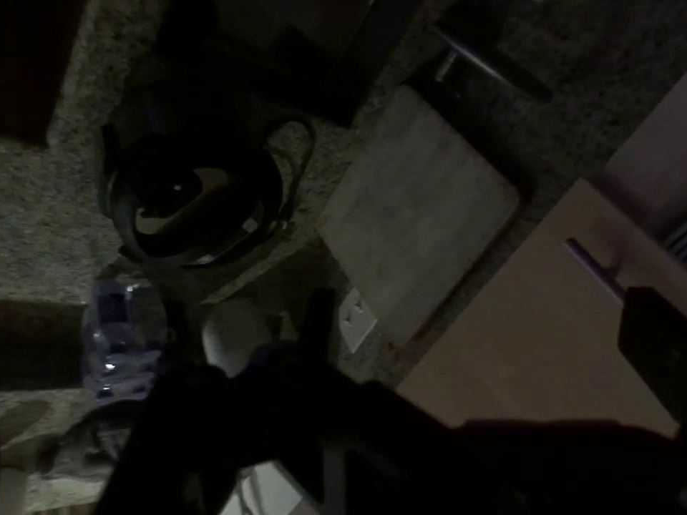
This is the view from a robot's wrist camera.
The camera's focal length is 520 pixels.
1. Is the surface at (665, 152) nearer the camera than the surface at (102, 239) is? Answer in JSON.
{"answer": true}
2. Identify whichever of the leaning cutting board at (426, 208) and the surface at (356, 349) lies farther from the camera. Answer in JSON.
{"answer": "surface at (356, 349)"}
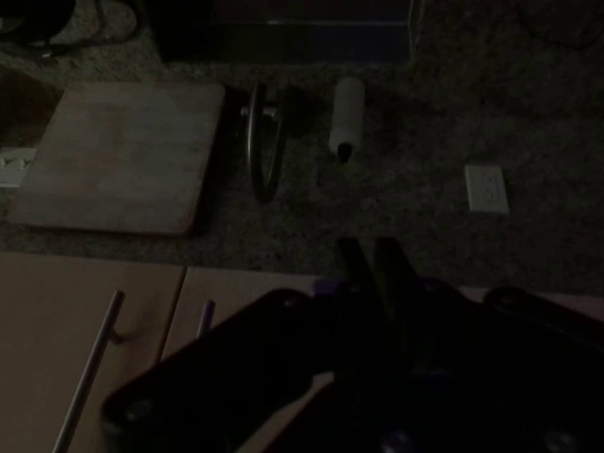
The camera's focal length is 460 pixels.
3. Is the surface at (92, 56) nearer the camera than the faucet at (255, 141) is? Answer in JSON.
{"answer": false}
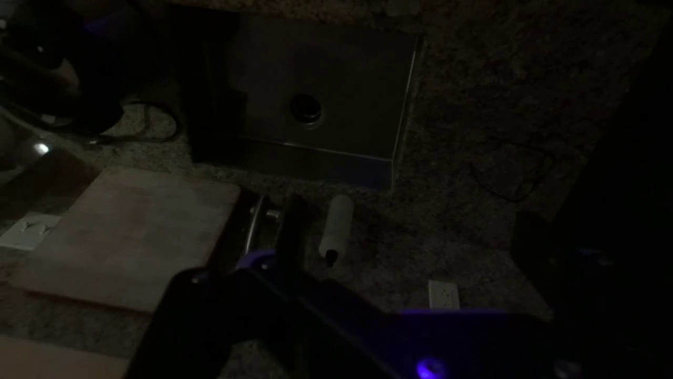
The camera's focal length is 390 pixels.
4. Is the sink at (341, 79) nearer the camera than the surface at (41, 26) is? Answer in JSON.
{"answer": false}
